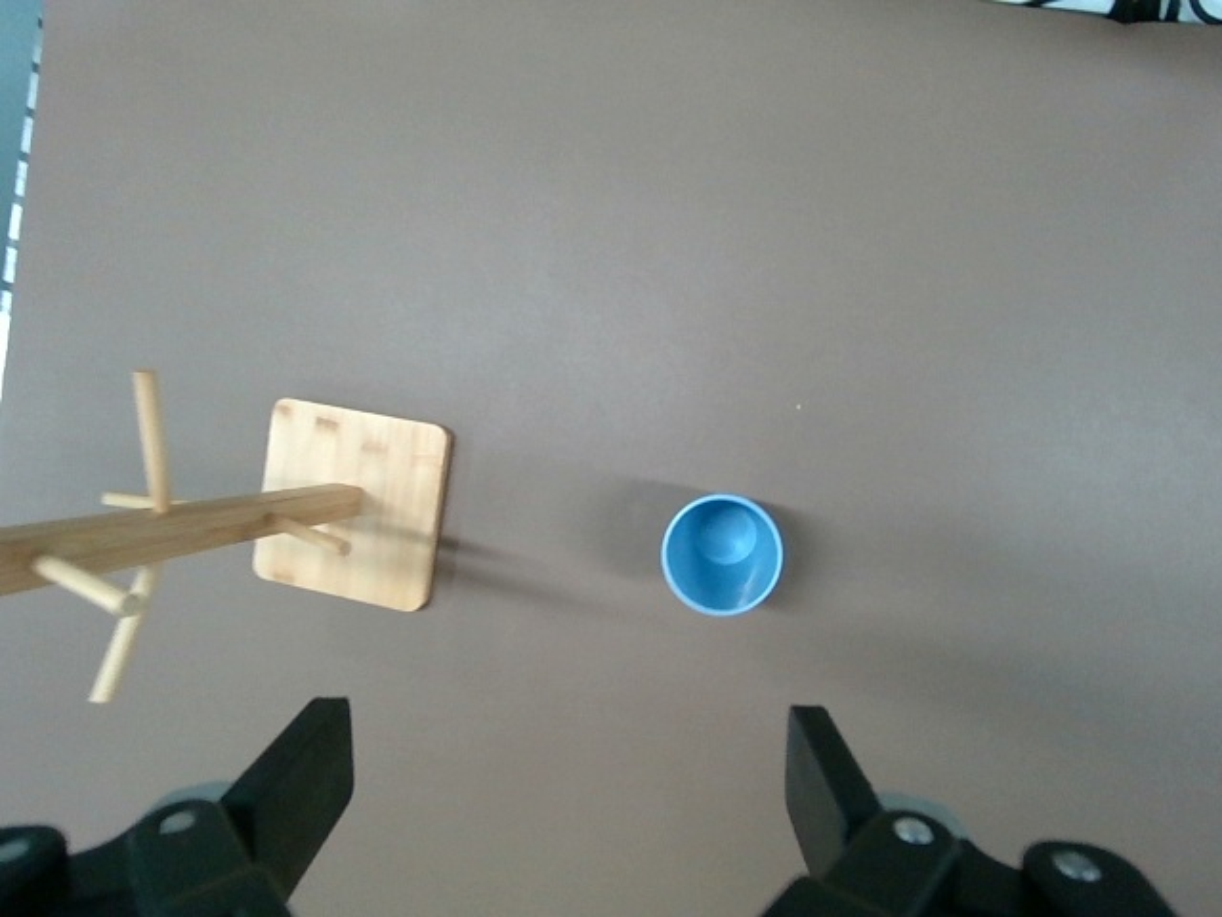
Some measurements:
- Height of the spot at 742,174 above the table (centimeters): 0.0
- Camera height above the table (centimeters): 59.1
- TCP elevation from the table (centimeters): 43.4
